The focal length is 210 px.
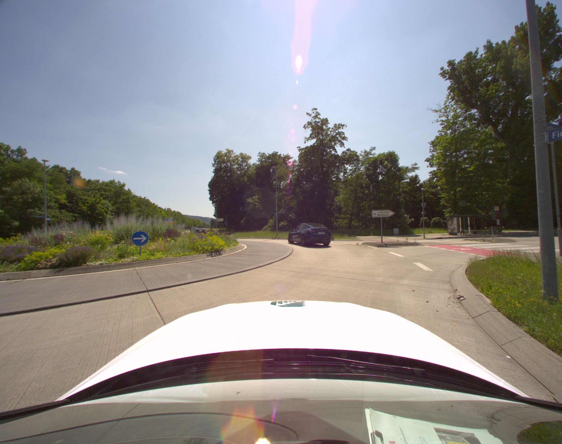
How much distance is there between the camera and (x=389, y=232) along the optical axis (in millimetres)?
27872

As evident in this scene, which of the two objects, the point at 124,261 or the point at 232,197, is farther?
the point at 232,197

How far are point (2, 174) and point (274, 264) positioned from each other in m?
50.9

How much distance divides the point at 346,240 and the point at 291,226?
16.7 metres

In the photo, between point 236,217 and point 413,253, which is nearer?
point 413,253

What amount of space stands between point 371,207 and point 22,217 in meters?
54.0

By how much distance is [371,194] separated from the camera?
30.6 metres

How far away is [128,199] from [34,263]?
212 feet

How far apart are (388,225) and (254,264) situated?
30.2 metres

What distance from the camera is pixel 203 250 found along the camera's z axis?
962cm

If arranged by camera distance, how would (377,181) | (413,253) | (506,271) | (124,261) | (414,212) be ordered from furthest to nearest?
(414,212) → (377,181) → (413,253) → (124,261) → (506,271)

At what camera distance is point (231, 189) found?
52835mm

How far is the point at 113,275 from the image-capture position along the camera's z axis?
5948 millimetres

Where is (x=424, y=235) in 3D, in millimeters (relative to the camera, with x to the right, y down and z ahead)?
(17314, 1749, 26104)

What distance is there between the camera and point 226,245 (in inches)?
407

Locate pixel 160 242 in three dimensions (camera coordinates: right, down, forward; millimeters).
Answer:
(-6092, 1056, 10323)

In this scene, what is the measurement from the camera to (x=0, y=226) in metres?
30.0

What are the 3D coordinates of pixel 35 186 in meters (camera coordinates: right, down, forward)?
(-40.59, -5.58, 34.24)

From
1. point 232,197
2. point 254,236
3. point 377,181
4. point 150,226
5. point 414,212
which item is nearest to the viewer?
point 150,226

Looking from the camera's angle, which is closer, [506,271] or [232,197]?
[506,271]

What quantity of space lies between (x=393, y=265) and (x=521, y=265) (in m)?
3.62

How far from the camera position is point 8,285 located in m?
5.07

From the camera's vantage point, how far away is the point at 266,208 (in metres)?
56.1
